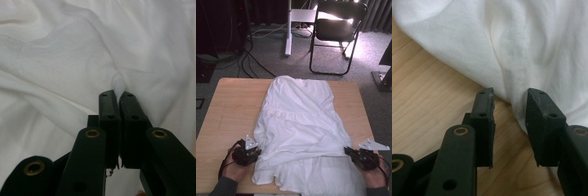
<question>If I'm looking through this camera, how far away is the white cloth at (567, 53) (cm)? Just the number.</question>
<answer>10.5</answer>
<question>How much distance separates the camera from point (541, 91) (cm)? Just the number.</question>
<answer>9.4</answer>
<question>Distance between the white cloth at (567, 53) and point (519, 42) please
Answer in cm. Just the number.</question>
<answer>2.9</answer>
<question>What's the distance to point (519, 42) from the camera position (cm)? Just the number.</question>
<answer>11.1</answer>
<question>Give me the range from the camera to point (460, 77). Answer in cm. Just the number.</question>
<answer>11.2</answer>
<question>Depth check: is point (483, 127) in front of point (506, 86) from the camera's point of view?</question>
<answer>yes</answer>
